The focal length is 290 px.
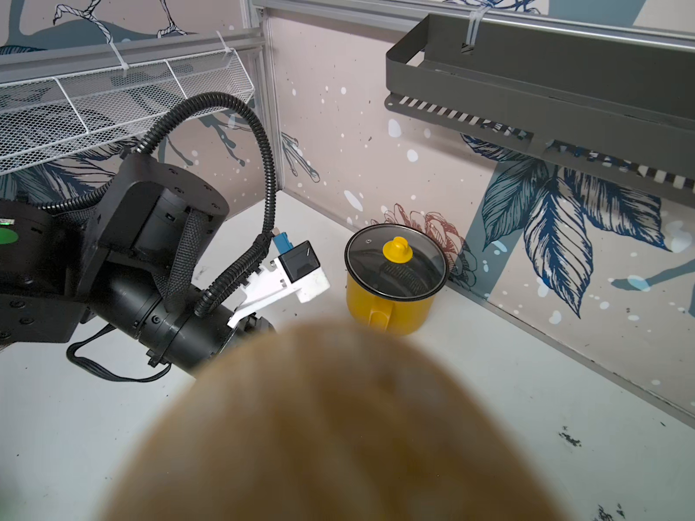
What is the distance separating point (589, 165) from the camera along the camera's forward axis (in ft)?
1.016

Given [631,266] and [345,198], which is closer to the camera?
[631,266]

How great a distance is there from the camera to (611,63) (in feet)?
1.079

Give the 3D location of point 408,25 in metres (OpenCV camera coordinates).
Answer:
(0.089, -0.324, 0.433)

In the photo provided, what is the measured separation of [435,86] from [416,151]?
0.802ft

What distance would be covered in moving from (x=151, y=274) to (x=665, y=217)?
61.0 centimetres

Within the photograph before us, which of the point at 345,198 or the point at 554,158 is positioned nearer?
the point at 554,158

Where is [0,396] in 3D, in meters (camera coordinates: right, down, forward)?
(-0.529, 0.193, 0.424)

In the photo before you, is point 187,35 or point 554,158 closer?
point 554,158

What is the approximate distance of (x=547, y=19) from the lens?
0.353m

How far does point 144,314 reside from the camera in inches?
8.50

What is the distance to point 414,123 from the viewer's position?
556mm

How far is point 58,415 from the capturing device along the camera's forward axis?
1.361ft

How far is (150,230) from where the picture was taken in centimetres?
19.4

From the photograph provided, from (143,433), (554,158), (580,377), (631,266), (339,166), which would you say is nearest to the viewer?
(554,158)

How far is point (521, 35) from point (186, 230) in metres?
0.428

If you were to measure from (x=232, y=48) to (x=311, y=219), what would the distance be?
14.72 inches

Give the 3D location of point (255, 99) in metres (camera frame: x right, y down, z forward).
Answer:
(-0.228, -0.369, 0.705)

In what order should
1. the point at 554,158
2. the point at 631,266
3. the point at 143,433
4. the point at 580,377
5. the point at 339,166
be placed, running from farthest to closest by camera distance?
the point at 339,166, the point at 580,377, the point at 631,266, the point at 143,433, the point at 554,158

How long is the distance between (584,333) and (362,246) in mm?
431

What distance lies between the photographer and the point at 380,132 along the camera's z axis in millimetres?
607

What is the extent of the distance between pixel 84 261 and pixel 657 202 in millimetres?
635

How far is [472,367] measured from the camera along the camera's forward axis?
0.513 meters
